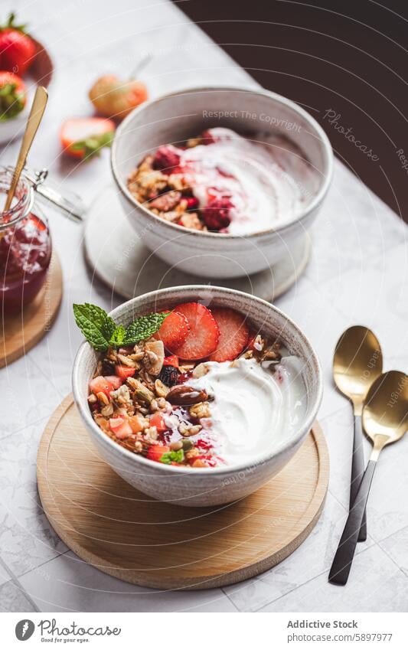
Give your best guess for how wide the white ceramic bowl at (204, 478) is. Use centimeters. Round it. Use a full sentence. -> To fit around the white ceramic bowl at (204, 478), the fingers should spread 12 centimeters.
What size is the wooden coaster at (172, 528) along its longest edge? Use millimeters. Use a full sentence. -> Judging from the image, the wooden coaster at (172, 528) is about 150 millimeters long.
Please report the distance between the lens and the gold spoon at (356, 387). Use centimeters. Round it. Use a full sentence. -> The gold spoon at (356, 387) sits 75 centimeters from the camera.
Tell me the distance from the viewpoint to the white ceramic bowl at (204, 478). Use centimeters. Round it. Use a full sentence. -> The white ceramic bowl at (204, 478) lies at roughly 63 centimeters from the camera.
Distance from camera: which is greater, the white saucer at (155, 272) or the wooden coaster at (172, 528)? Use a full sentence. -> Out of the white saucer at (155, 272) and the wooden coaster at (172, 528), the one further from the camera is the white saucer.
